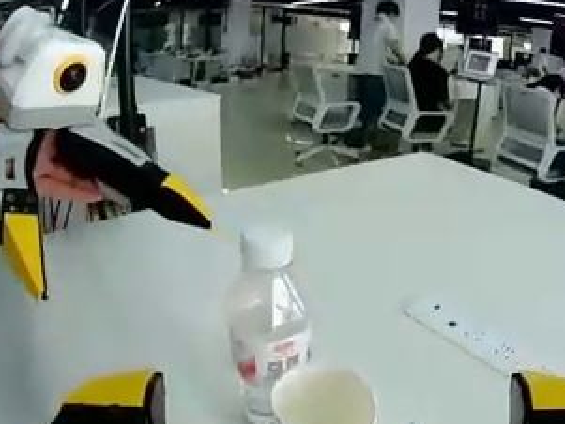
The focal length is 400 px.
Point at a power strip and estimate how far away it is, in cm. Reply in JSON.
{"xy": [434, 314], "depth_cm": 44.8}
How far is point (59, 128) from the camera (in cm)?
22.6
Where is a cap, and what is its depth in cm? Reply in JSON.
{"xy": [267, 244], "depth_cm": 23.6}
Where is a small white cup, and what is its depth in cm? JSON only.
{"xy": [327, 409], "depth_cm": 22.9}
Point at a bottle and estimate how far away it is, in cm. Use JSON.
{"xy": [263, 306], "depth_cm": 24.5}
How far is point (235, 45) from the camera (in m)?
5.16
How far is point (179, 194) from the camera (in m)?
0.27
